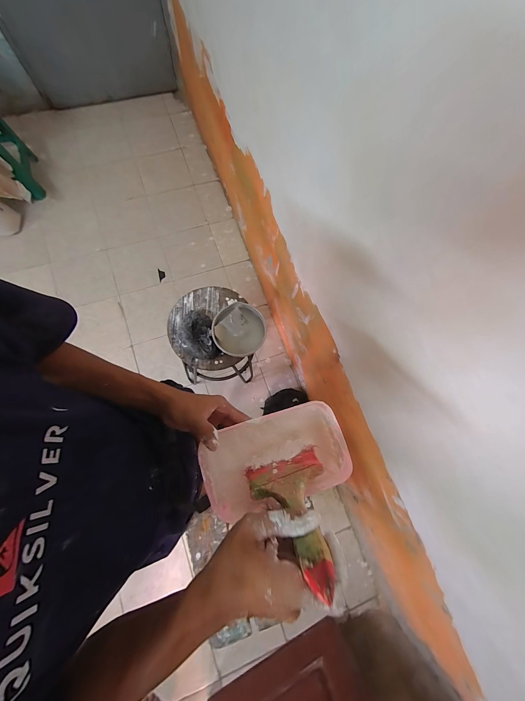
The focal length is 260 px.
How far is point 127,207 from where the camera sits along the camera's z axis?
5.438 ft

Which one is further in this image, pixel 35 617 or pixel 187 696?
pixel 187 696

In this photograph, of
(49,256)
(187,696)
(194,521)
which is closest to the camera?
(194,521)

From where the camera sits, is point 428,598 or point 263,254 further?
point 263,254

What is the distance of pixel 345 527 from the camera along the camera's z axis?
128.1 centimetres

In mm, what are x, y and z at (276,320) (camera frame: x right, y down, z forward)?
(82, -173, 1466)

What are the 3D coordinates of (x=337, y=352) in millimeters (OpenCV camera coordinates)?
(241, 5, 828)

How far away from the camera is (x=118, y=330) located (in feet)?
4.67

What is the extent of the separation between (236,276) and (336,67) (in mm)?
982

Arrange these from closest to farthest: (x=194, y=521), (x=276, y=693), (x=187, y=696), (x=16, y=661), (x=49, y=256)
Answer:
1. (x=16, y=661)
2. (x=194, y=521)
3. (x=276, y=693)
4. (x=187, y=696)
5. (x=49, y=256)

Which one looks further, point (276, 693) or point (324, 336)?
point (276, 693)

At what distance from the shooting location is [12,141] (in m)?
1.57

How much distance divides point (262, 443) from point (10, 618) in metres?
0.28

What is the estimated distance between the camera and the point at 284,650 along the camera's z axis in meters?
1.14

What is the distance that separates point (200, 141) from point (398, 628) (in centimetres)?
292.1

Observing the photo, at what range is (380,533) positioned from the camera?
0.99 meters

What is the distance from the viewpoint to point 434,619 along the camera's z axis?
76.8cm

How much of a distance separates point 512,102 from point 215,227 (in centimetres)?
151.6

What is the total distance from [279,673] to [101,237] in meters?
2.36

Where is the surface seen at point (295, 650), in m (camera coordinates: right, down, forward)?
(0.144, 1.321, 1.137)

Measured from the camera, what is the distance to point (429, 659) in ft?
2.94

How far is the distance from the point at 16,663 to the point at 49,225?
1.99 meters

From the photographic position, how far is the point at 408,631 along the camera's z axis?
1.01 metres
